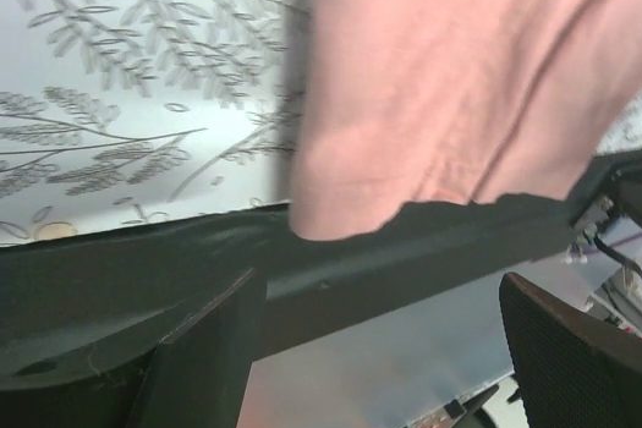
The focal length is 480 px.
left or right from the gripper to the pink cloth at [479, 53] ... Right
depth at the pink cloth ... 19.1 centimetres
